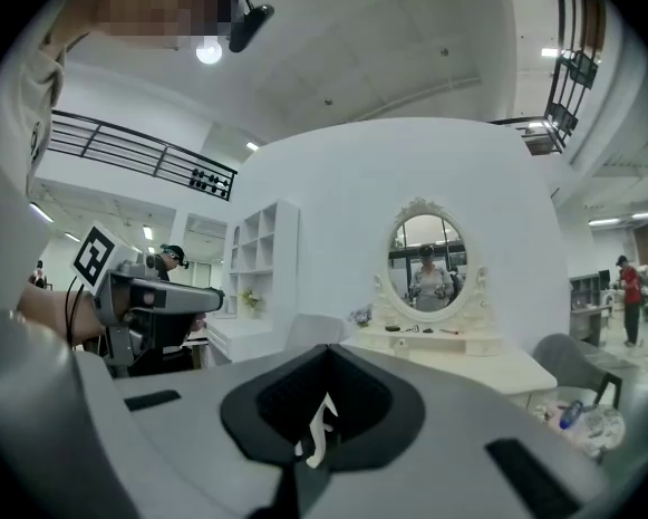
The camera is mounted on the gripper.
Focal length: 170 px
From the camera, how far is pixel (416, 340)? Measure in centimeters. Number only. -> 76.4
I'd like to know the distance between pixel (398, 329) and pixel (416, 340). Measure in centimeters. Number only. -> 11.3
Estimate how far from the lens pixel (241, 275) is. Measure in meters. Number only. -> 1.766
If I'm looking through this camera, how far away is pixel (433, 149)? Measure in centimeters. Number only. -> 87.8
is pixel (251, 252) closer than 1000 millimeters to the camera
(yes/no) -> no
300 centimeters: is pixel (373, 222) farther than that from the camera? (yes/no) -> no
